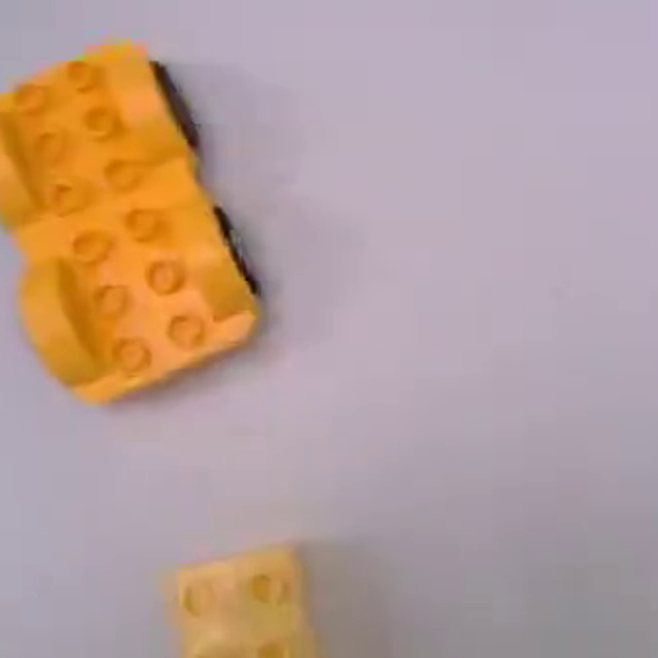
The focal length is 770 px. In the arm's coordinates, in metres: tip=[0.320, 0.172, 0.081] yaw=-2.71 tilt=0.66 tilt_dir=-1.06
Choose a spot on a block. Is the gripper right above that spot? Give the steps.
Block: pixel (248, 643)
Where the gripper would land: (372, 536)
Error right in the image ≈ -0.030 m
Error up in the image ≈ -0.025 m
Image right, in the arm's axes = (cos(yaw), sin(yaw)) = (cos(-2.71), sin(-2.71)) = (-0.908, -0.418)
Image up, in the arm's axes = (-sin(yaw), cos(yaw)) = (0.418, -0.908)
Move = error right * image right + error up * image up = -0.030 * (-0.908, -0.418) + (-0.025) * (0.418, -0.908) = (0.017, 0.035) m
Goal = tip + move = (0.320, 0.172) + (0.017, 0.035) = (0.337, 0.207) m
Distance to move = sqrt(0.017^2 + 0.035^2) = 0.039 m
Lined up (within 0.02 m)? 0.039 >= 0.02, so no
